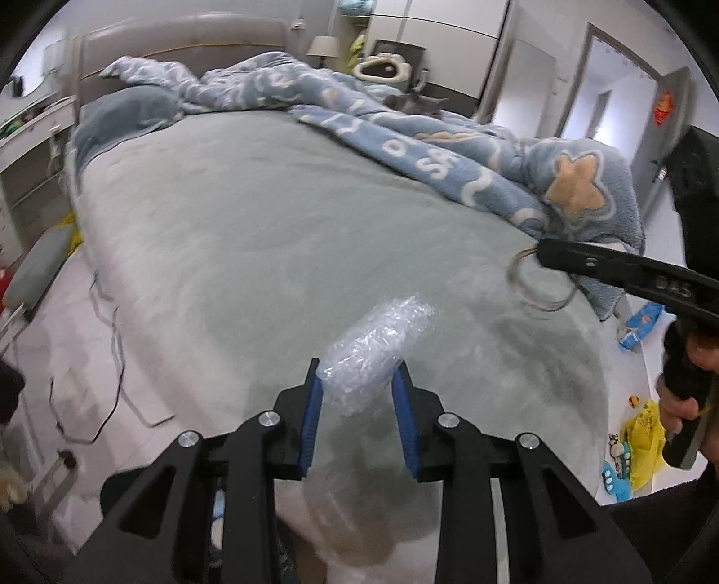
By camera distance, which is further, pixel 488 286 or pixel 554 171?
pixel 554 171

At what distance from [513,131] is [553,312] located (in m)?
2.385

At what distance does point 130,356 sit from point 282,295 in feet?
0.456

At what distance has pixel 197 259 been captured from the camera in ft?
0.744

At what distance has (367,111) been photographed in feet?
1.654

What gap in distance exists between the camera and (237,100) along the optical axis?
68.9 centimetres

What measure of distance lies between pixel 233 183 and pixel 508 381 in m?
0.387

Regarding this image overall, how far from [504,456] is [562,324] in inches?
10.28

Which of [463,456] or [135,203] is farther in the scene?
[135,203]

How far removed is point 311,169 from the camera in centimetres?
39.3

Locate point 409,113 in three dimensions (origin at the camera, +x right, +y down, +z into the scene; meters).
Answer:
(0.145, -0.510, 0.635)

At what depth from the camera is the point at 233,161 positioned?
38.6 centimetres

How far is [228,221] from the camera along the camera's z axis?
0.269 meters

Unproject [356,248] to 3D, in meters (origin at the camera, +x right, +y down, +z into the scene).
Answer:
(-0.001, -0.048, 0.266)

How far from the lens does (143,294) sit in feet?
0.686

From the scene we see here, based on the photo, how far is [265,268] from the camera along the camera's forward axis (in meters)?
0.228

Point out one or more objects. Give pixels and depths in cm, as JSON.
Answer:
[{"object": "grey bedsheet", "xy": [270, 234], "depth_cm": 26.1}]

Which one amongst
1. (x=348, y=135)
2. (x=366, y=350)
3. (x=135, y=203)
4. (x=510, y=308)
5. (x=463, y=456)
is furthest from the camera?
(x=348, y=135)
